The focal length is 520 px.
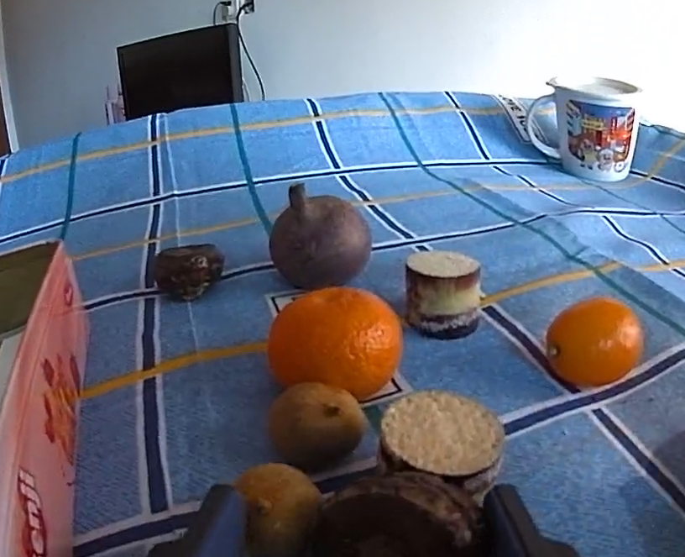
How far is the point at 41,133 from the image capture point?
10.605 feet

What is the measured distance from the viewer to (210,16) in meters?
1.77

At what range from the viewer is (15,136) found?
11.876 ft

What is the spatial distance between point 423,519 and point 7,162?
1.607 ft

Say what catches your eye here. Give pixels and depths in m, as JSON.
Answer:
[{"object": "printed mug", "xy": [595, 128], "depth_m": 0.438}, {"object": "purple pomegranate-like fruit", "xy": [320, 241], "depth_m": 0.237}, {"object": "dark brown round fruit", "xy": [398, 552], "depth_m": 0.096}]

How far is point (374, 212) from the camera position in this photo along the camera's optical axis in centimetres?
36.1

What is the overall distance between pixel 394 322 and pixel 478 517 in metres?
0.09

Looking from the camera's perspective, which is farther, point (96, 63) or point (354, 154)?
point (96, 63)

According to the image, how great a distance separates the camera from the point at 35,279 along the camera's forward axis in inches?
8.71

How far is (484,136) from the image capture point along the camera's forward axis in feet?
1.67

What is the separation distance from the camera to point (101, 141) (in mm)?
435

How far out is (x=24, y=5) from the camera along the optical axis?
2807 mm

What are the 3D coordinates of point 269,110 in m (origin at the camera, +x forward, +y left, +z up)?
(0.483, 0.071, 0.166)

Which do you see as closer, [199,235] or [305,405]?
[305,405]

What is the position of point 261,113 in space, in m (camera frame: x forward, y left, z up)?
(0.478, 0.078, 0.161)

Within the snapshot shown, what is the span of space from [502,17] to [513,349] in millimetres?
1223

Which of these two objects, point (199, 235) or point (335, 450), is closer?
point (335, 450)

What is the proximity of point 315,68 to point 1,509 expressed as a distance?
1.66 meters
